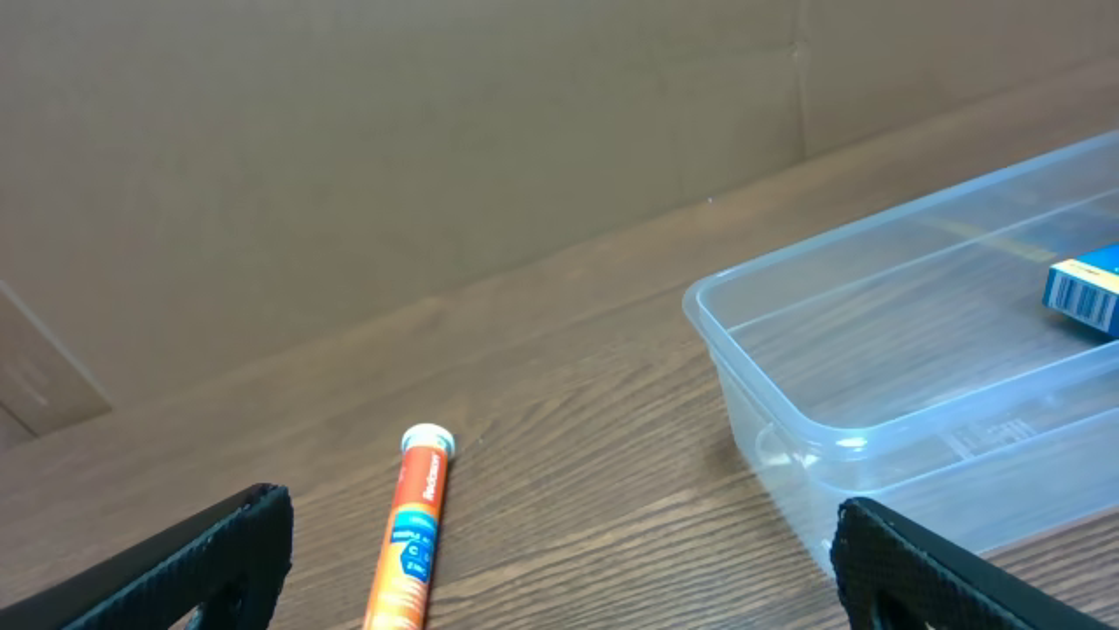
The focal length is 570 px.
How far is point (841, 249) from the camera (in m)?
0.288
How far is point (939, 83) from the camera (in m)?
0.627
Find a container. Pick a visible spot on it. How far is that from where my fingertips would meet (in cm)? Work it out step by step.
Where the fingertips would meet: pixel (556, 518), depth ~ 9.5 cm
Container: pixel (910, 333), depth ~ 35.8 cm
Forward = object depth - fingertip depth = 35.8 - 9.5 = 26.3 cm
Right of the fingertips ~ 22.1 cm
Down from the fingertips ~ -2.4 cm
Total distance = sqrt(forward**2 + right**2 + down**2) = sqrt(26.3**2 + 22.1**2 + (-2.4)**2) = 34.4 cm
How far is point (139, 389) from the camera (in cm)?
60.8
